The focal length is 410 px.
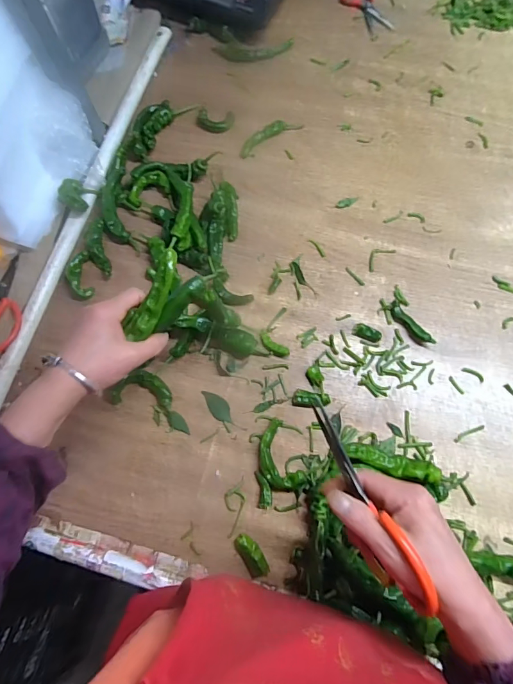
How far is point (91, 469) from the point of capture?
1.801 feet

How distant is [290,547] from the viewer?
496mm

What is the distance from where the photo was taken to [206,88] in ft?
2.40

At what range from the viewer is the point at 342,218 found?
25.23 inches

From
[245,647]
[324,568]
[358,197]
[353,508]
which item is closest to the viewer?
[245,647]

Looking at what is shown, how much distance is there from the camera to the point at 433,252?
60.9 cm

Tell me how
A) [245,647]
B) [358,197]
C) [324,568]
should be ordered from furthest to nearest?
[358,197] → [324,568] → [245,647]

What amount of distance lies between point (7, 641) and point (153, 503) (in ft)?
1.85

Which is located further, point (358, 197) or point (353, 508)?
point (358, 197)

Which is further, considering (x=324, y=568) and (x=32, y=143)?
(x=32, y=143)

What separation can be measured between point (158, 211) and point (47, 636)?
963mm

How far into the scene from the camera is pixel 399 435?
0.53 metres

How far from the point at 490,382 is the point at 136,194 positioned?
1.964 feet

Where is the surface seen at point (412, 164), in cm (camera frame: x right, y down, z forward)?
(25.6, -29.2, 66.4)

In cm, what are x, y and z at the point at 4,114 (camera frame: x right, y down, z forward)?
(-33.4, -30.2, 54.3)

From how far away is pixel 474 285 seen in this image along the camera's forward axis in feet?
1.93

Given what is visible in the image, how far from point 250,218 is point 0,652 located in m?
0.92

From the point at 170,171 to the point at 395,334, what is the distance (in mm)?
428

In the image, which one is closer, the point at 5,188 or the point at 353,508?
the point at 353,508

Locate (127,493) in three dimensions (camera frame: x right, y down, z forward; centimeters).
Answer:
(-16.8, 19.8, 53.5)

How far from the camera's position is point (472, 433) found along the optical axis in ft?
1.72

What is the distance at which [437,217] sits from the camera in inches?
24.78

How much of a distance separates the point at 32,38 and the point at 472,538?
83.5 cm
